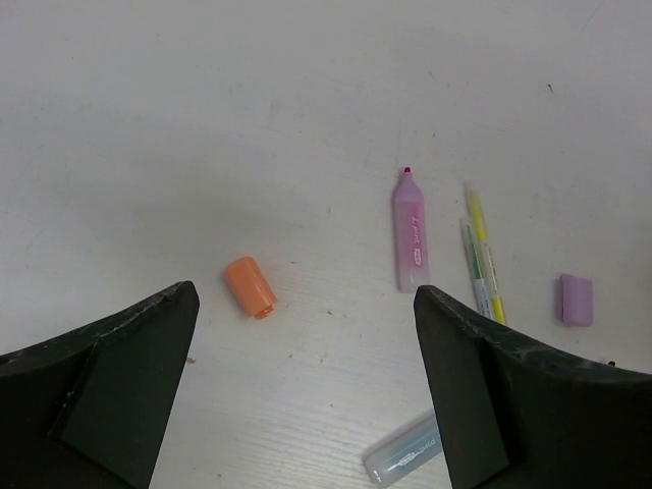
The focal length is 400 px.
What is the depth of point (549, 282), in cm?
34.4
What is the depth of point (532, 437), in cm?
6.8
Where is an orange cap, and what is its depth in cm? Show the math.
Pixel: (252, 290)
Edges: (236, 297), (265, 280)
Size in the image = √((265 - 236)² + (297 - 280)²) = 34 px
Physical size ≈ 2.3 cm
Distance from the camera = focal length × physical size / size in the image = 400 × 2.3 / 34 = 27.1 cm
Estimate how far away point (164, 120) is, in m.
0.310
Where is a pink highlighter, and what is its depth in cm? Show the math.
Pixel: (413, 270)
Edges: (406, 167), (414, 291)
Size in the image = √((414 - 406)² + (291 - 167)²) = 124 px
Physical size ≈ 10.3 cm
Distance from the camera = focal length × physical size / size in the image = 400 × 10.3 / 124 = 33.2 cm
